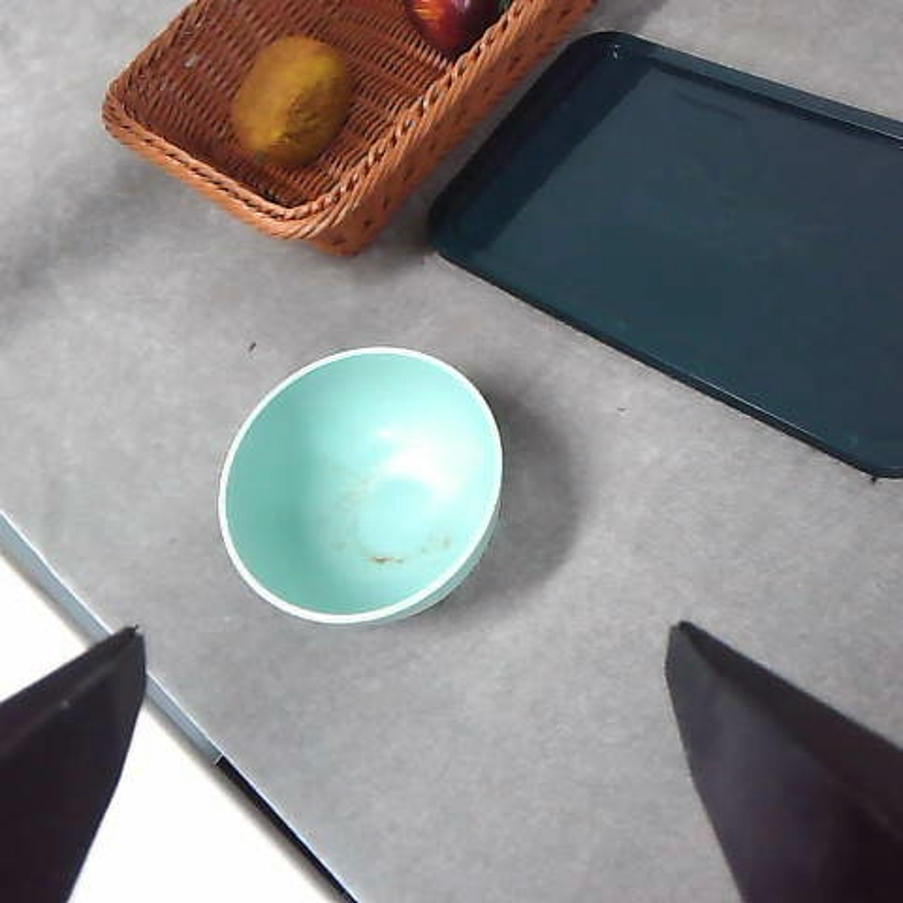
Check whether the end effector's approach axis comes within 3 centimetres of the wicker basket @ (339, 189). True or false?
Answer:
False.
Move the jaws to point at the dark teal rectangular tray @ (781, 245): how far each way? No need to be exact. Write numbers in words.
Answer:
Seventeen centimetres to the right, two centimetres up.
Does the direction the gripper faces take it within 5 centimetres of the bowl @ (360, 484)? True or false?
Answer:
False.
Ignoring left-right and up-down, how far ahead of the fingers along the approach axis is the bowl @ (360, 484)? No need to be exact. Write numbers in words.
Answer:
Twenty-six centimetres.
